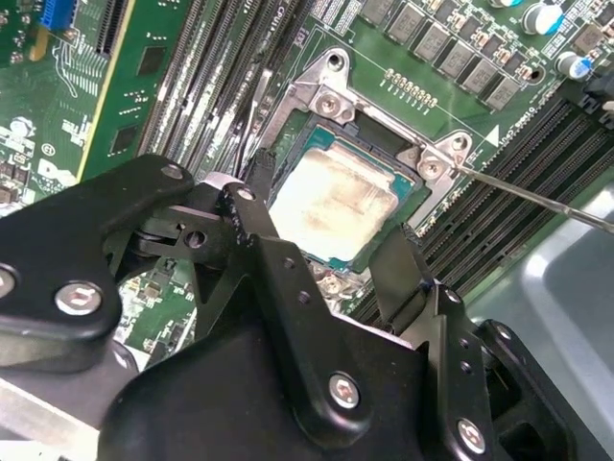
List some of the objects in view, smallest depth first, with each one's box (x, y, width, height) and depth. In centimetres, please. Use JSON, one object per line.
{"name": "blue silver cylindrical capacitor", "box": [522, 3, 42, 33], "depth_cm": 11.4}
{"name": "black memory slot", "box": [96, 0, 32, 58], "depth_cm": 11.7}
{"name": "blue silver cylindrical capacitor", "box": [556, 51, 37, 30], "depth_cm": 12.2}
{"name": "green circuit board card", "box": [262, 0, 352, 169], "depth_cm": 12.8}
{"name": "metal CPU socket bracket", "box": [259, 48, 213, 180], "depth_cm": 13.1}
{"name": "thin metal rod", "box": [233, 69, 39, 109], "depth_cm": 13.3}
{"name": "green motherboard", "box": [0, 0, 614, 361], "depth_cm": 13.9}
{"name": "green circuit board card", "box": [0, 0, 194, 352], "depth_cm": 14.1}
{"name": "thin metal rod", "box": [455, 164, 159, 70], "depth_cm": 15.3}

